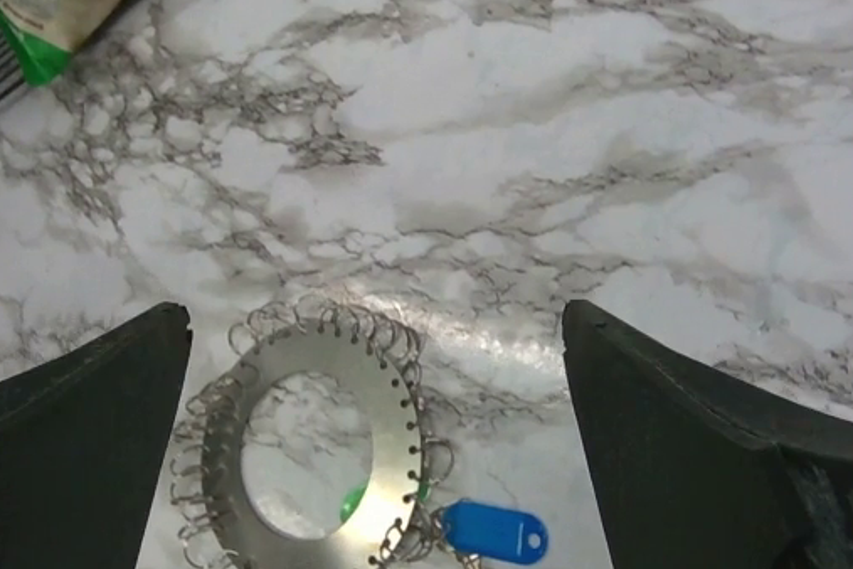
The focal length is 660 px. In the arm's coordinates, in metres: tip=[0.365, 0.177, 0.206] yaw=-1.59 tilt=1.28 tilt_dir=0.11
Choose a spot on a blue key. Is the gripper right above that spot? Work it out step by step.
Blue key: pixel (497, 532)
Going straight down, the gripper lands at: (547, 409)
Error right in the picture ≈ -0.027 m
Error up in the picture ≈ -0.054 m
Picture right, in the arm's axes = (cos(yaw), sin(yaw)) = (cos(-1.59), sin(-1.59)) = (-0.019, -1.000)
Picture up, in the arm's axes = (-sin(yaw), cos(yaw)) = (1.000, -0.019)
Move = error right × picture right + error up × picture up = -0.027 × (-0.019, -1.000) + (-0.054) × (1.000, -0.019) = (-0.053, 0.028) m
Target = tip + move = (0.365, 0.177) + (-0.053, 0.028) = (0.312, 0.205) m
Distance to move = √((-0.053)² + 0.028²) = 0.060 m
Lined up (within 0.02 m)? 0.060 ≥ 0.02, so no
